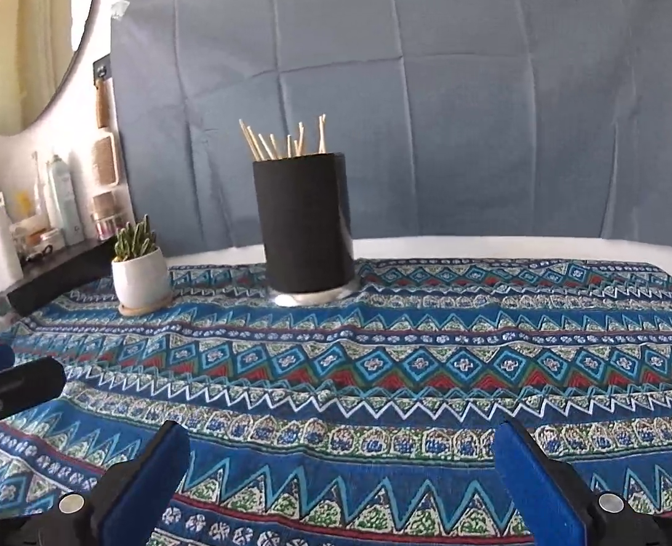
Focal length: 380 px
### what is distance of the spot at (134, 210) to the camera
I'd estimate 72.9 centimeters.

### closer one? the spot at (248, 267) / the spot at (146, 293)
It's the spot at (146, 293).

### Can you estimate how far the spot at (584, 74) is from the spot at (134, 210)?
Just about 90.1 centimeters.

